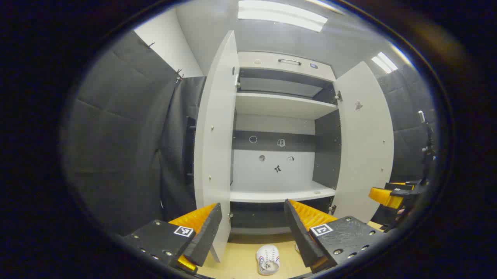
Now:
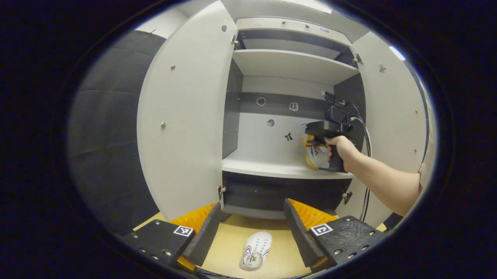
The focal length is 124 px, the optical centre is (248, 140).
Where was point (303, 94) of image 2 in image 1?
[288, 131]
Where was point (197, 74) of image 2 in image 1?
[220, 129]
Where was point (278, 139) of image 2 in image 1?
[269, 172]
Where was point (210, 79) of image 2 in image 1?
[225, 130]
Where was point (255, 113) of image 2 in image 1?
[248, 150]
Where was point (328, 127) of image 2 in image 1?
moved
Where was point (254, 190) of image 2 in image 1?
[252, 215]
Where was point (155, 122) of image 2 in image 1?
[204, 177]
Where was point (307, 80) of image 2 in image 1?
[292, 118]
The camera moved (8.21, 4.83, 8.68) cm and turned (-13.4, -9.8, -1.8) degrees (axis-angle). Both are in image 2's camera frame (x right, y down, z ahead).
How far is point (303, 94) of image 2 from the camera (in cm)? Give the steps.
Same point in image 1: (288, 131)
Lens distortion: too large to triangulate
Depth by eye ≈ 51.9 cm
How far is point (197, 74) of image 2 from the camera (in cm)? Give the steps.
Same point in image 1: (220, 129)
Lens distortion: too large to triangulate
Depth by eye ≈ 19.3 cm
